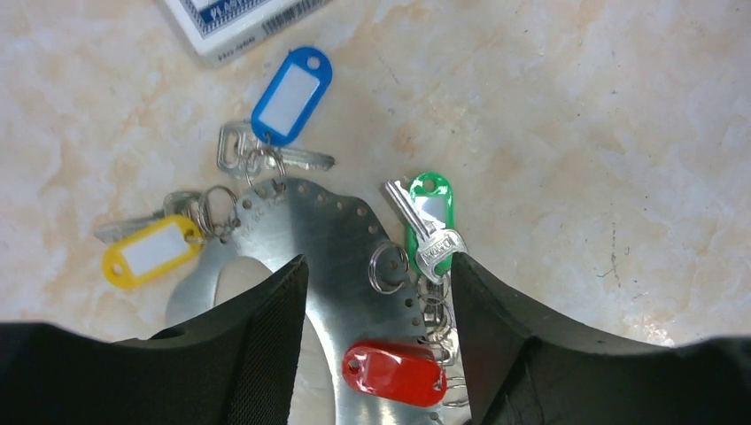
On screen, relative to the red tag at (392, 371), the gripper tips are higher.
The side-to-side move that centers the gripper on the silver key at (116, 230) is 122 mm to the left.
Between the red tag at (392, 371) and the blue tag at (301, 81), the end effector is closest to the red tag.
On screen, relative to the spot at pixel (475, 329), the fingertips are higher.
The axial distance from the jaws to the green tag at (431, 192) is 42 mm.
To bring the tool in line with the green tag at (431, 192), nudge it right.
